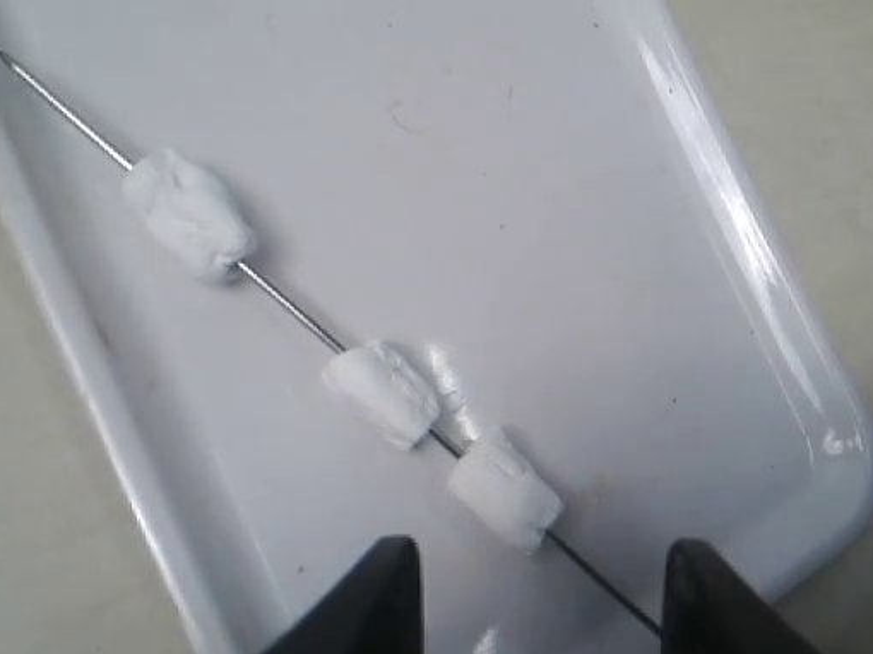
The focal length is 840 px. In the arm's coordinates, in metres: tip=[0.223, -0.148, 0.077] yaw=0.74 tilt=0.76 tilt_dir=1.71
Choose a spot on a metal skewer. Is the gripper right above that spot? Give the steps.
Metal skewer: pixel (285, 300)
Going straight down, the gripper lands at: (377, 591)
Gap right in the picture ≈ -0.025 m
Gap up in the picture ≈ 0.065 m
Picture right, in the arm's axes = (cos(yaw), sin(yaw)) = (cos(0.74), sin(0.74)) = (0.738, 0.674)
Picture up, in the arm's axes = (-sin(yaw), cos(yaw)) = (-0.674, 0.738)
Move = gap right × picture right + gap up × picture up = -0.025 × (0.738, 0.674) + 0.065 × (-0.674, 0.738) = (-0.062, 0.031) m
Target = tip + move = (0.223, -0.148) + (-0.062, 0.031) = (0.161, -0.117) m
Distance to move = √((-0.062)² + 0.031²) = 0.069 m
Lined up (within 0.02 m)? 0.069 ≥ 0.02, so no
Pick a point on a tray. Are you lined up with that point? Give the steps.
Tray: pixel (497, 187)
Going straight down, the gripper lands at: (377, 591)
Gap right in the picture ≈ 0.029 m
Gap up in the picture ≈ 0.106 m
Picture right, in the arm's axes = (cos(yaw), sin(yaw)) = (cos(0.74), sin(0.74)) = (0.738, 0.674)
Picture up, in the arm's axes = (-sin(yaw), cos(yaw)) = (-0.674, 0.738)
Move = gap right × picture right + gap up × picture up = 0.029 × (0.738, 0.674) + 0.106 × (-0.674, 0.738) = (-0.050, 0.098) m
Target = tip + move = (0.223, -0.148) + (-0.050, 0.098) = (0.173, -0.050) m
Distance to move = √((-0.050)² + 0.098²) = 0.110 m
Lined up (within 0.02 m)? 0.110 ≥ 0.02, so no
